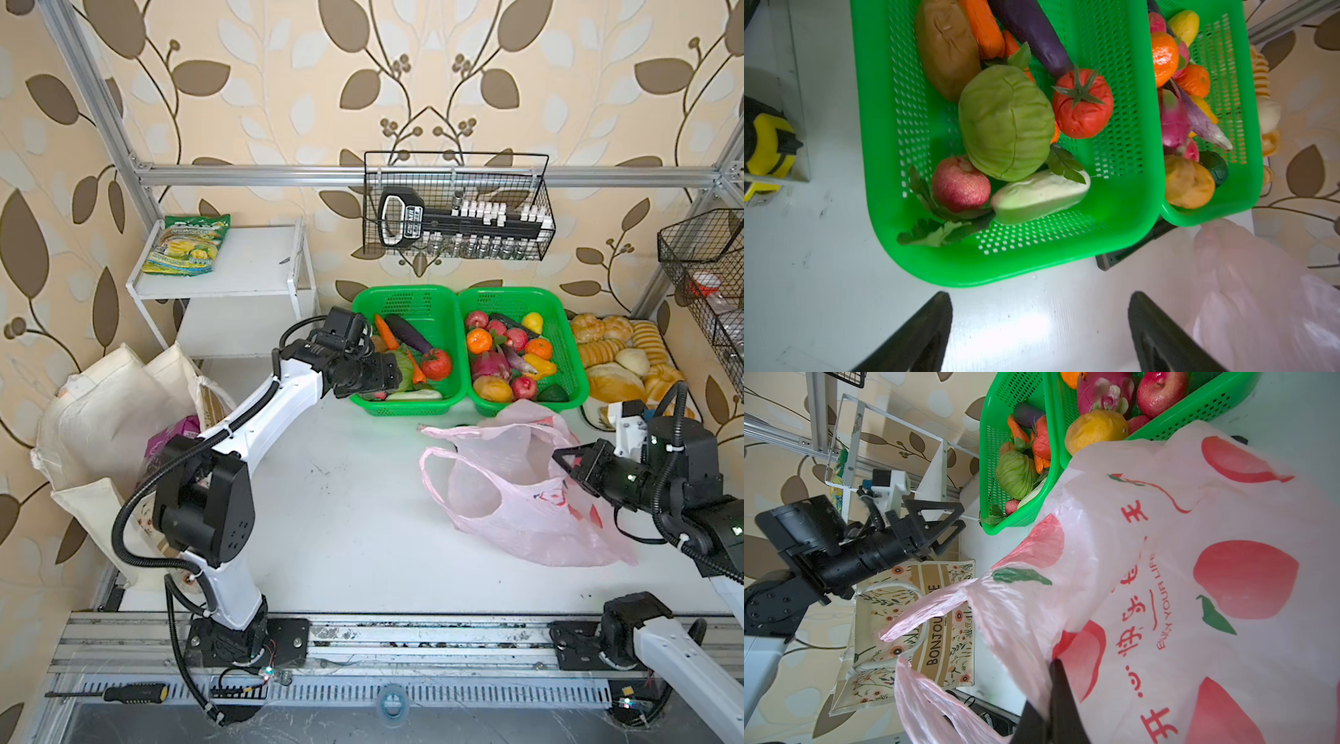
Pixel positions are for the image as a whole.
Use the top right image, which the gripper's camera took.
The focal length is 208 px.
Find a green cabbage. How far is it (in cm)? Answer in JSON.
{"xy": [1005, 122], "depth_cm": 16.6}
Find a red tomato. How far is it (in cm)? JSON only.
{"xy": [1082, 103], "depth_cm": 23.1}
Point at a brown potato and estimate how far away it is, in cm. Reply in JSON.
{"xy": [947, 48], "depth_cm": 19.1}
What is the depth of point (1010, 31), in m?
0.245
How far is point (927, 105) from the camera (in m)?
0.219
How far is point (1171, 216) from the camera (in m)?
0.249
